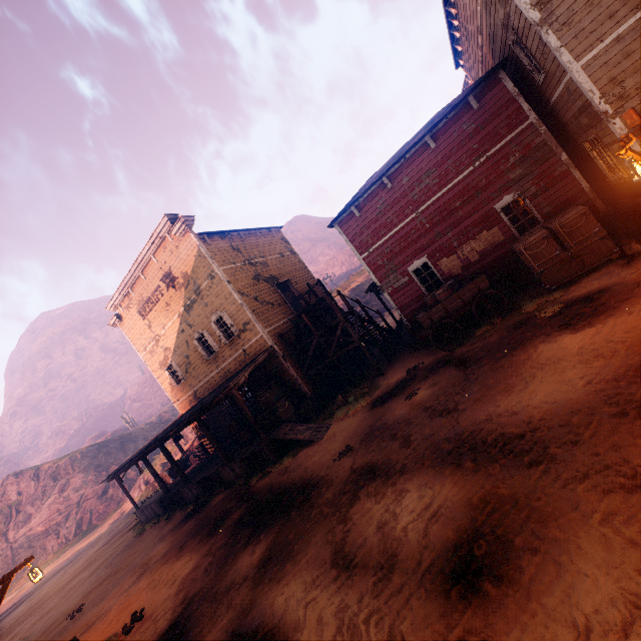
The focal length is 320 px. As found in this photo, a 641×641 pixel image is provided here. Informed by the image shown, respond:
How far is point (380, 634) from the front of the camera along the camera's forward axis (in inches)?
154

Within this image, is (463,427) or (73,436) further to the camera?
(73,436)

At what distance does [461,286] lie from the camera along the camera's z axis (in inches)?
489

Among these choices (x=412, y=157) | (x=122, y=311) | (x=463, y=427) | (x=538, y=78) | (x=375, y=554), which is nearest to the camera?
(x=375, y=554)

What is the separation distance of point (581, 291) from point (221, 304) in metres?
14.9

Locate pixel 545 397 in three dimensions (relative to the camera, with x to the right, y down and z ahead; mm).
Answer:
(4176, 1423, 5953)

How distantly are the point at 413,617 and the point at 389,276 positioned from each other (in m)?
12.4

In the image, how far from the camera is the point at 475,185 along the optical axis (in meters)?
12.3

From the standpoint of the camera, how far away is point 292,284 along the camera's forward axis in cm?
2047

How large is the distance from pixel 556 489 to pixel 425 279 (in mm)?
11219

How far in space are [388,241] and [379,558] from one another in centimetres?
1194

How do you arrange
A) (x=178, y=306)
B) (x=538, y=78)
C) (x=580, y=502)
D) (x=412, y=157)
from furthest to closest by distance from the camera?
(x=178, y=306) → (x=412, y=157) → (x=538, y=78) → (x=580, y=502)

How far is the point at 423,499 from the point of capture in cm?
560

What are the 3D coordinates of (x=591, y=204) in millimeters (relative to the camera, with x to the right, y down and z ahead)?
(9279, -3962, 10977)

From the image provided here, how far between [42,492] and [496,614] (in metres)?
59.3

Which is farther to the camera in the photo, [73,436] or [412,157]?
[73,436]

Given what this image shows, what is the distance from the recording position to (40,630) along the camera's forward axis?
1378 centimetres

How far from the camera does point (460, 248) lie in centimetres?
1311

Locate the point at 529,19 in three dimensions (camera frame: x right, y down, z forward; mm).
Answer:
(5411, -7799, 8305)

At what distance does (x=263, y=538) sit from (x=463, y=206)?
42.9 feet

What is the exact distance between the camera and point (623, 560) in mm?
3055

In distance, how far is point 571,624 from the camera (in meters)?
2.89

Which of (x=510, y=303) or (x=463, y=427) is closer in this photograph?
(x=463, y=427)
